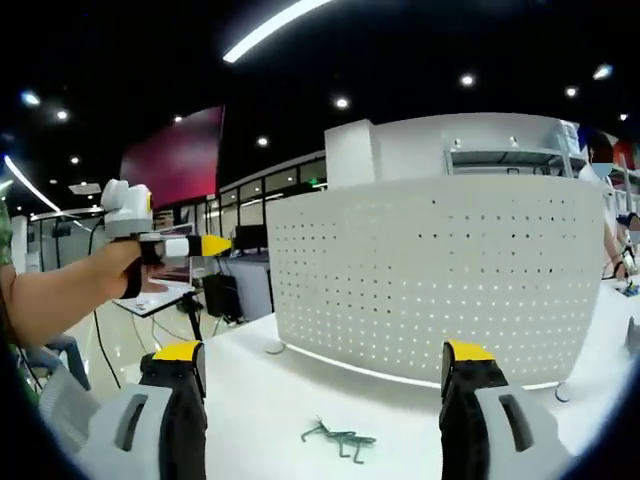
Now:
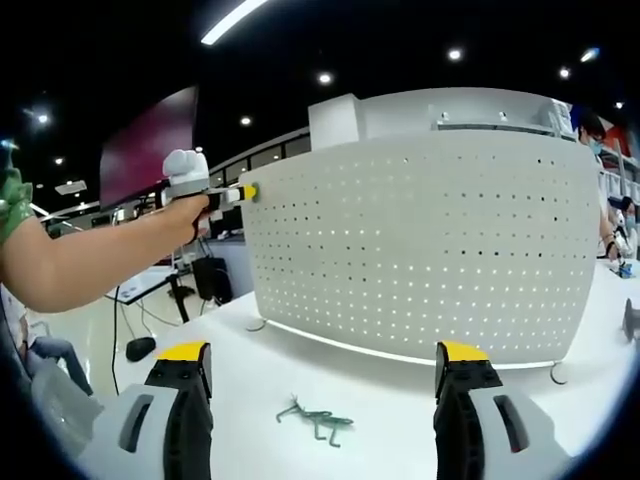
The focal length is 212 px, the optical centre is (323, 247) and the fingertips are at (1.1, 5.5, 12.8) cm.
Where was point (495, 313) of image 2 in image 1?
[505, 340]
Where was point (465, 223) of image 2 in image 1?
[474, 259]
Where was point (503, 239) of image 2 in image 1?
[507, 273]
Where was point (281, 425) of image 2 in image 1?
[306, 444]
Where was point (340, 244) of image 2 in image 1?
[356, 275]
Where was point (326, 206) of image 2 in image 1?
[342, 240]
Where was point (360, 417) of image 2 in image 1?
[382, 437]
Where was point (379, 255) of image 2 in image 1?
[392, 287]
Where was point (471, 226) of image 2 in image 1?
[480, 262]
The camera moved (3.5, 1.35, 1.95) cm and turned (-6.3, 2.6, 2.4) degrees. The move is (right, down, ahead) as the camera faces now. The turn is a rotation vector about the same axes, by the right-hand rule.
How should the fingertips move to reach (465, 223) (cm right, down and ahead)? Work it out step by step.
In image 1: (474, 259)
Lens distortion: too large to triangulate
Depth ≈ 23.4 cm
Right of the camera ≈ 18.8 cm
Down from the camera ≈ -3.2 cm
Offset = (right, down, depth) − fingertips = (18.8, -3.2, 23.4) − (1.1, 5.5, 12.8) = (17.7, -8.7, 10.6) cm
Between the fingers? no
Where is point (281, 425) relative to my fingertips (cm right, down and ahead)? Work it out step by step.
In image 1: (306, 444)
Lens distortion: too large to triangulate
Depth ≈ 21.0 cm
Right of the camera ≈ -5.8 cm
Down from the camera ≈ 24.6 cm
Offset = (right, down, depth) − fingertips = (-5.8, 24.6, 21.0) − (1.1, 5.5, 12.8) = (-6.9, 19.1, 8.2) cm
Between the fingers? no
